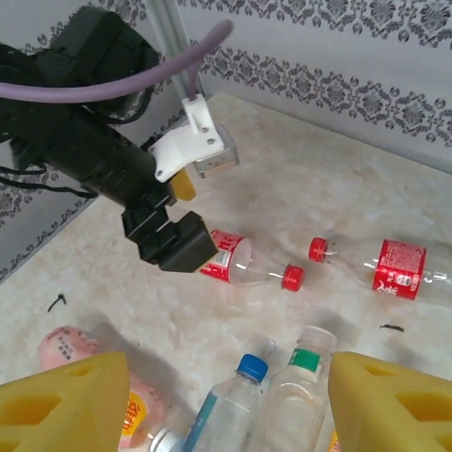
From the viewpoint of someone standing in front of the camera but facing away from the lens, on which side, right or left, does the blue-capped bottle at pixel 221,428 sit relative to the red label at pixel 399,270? left
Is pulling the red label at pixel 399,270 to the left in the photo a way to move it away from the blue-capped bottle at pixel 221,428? no
